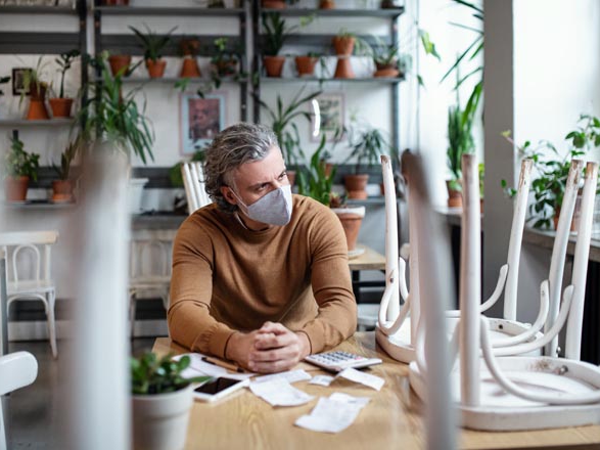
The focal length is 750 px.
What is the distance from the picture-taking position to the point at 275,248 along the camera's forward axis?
206 centimetres

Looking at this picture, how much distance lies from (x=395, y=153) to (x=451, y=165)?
477 mm

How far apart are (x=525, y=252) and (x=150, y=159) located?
2.73m

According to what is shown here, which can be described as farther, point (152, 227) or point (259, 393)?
point (152, 227)

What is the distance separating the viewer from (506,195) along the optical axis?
11.4 feet

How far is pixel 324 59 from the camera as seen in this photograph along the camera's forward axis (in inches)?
202

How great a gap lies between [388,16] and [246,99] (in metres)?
1.15

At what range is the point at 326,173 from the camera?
5084 millimetres

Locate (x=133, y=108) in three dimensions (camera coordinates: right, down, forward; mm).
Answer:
(-1074, -748, 4832)

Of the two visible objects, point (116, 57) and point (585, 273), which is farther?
point (116, 57)

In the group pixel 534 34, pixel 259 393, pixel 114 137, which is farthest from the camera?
pixel 114 137

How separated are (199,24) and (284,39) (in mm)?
585

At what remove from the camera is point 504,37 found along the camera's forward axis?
3.45 m

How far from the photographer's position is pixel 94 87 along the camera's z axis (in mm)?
4939

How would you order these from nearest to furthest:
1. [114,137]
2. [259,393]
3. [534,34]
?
[259,393]
[534,34]
[114,137]

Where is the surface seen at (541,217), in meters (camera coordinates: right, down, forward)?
(1.07, -0.03, 3.34)

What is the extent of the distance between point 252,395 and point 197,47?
3.96 metres

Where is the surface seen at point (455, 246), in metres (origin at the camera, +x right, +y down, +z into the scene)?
(0.96, 0.14, 4.64)

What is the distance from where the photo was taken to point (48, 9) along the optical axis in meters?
4.84

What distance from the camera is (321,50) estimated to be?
518 cm

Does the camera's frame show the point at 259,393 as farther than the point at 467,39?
No

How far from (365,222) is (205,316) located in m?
3.68

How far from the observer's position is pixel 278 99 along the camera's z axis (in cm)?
504
